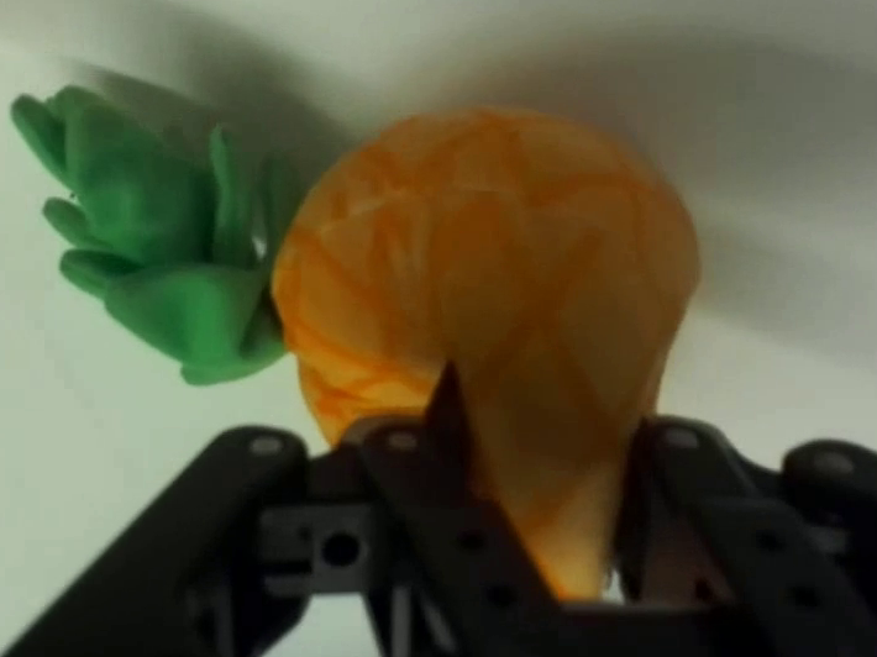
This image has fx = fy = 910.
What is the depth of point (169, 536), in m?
0.10
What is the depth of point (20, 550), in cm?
34.8
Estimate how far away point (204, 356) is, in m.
0.18
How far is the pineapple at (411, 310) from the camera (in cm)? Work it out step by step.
Real size ≈ 6.7 cm
Endpoints: (275, 268), (658, 388)
Size in pixels = √((658 − 275)² + (388 − 268)²) = 401 px
Distance from the camera = focal length × real size ÷ size in pixels = 910 × 6.7 ÷ 401 = 15.2 cm
